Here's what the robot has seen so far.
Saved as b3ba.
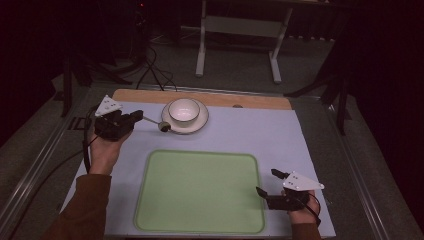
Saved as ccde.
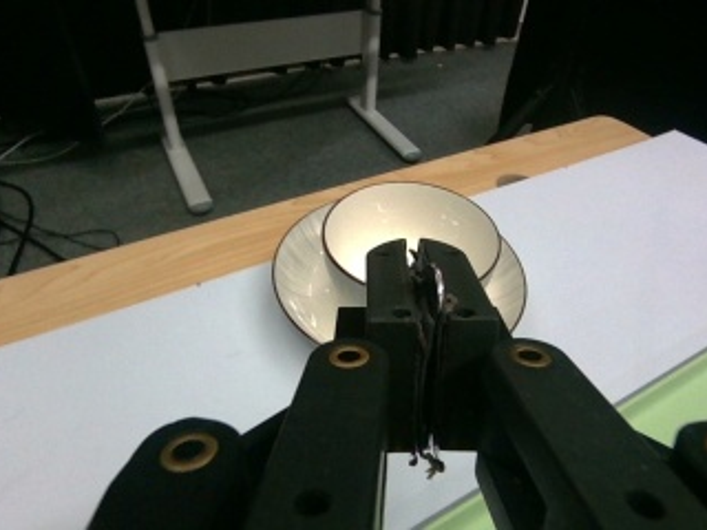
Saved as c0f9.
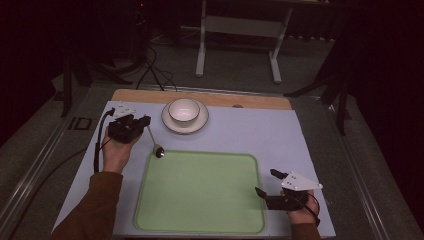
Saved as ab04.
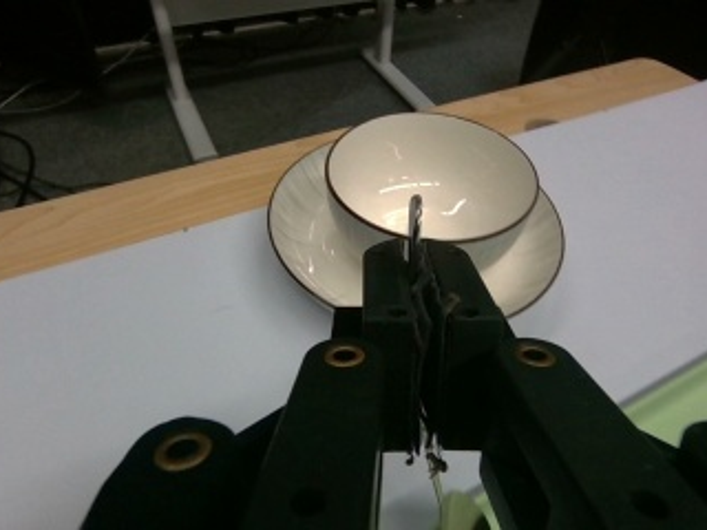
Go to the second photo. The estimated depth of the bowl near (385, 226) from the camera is 34.9 cm.
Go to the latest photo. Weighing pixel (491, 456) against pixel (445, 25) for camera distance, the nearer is pixel (491, 456).
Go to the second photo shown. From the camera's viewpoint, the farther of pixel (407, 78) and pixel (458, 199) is pixel (407, 78).
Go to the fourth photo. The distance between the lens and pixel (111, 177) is 134.4 cm.
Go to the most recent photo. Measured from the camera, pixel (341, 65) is 183.1 cm away.
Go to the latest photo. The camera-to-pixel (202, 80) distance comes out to 171.8 cm.
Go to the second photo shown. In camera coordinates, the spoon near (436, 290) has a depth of 9.1 cm.
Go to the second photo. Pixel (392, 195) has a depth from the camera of 34.7 cm.
